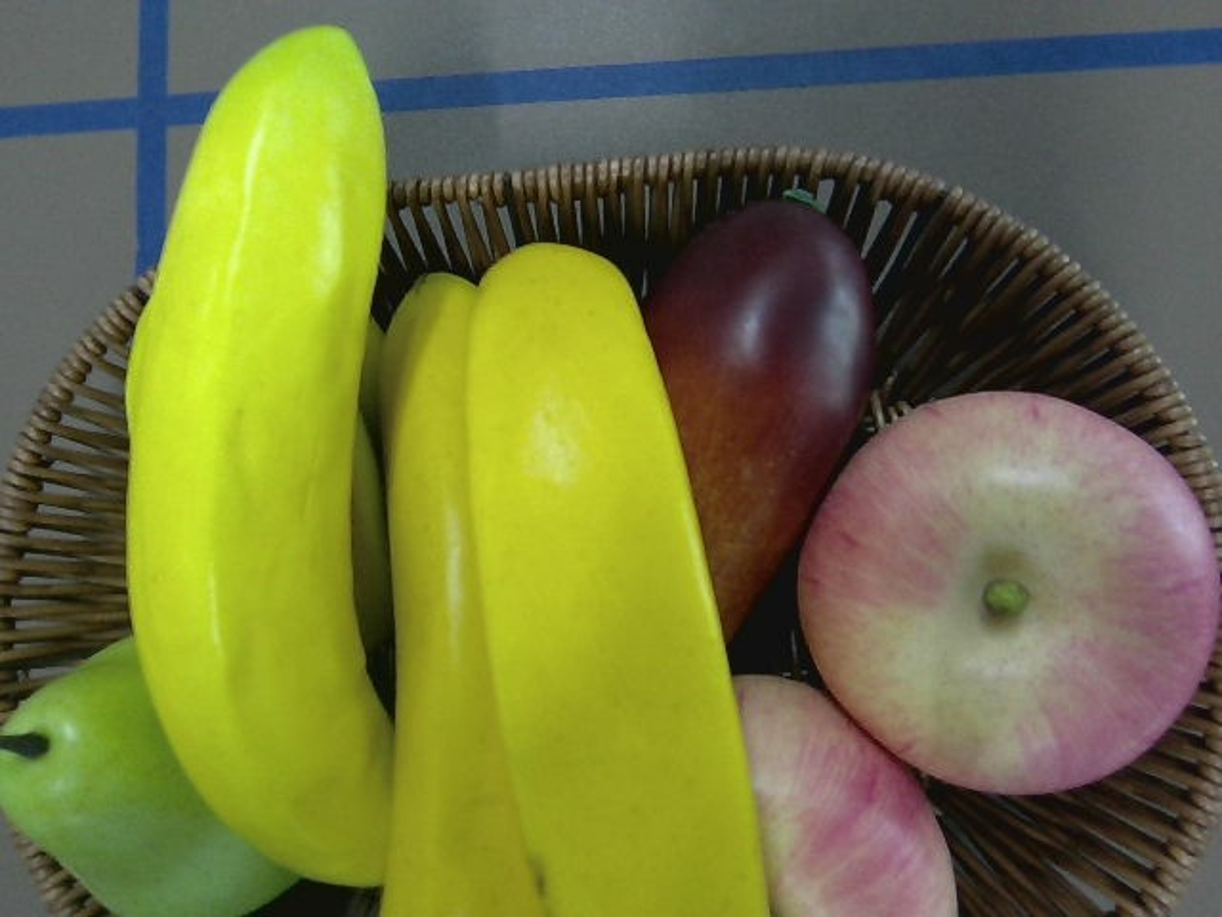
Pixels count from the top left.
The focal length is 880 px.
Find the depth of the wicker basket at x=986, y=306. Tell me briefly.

22.5 cm or so.

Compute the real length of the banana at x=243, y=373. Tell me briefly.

Somewhere around 16.0 cm.

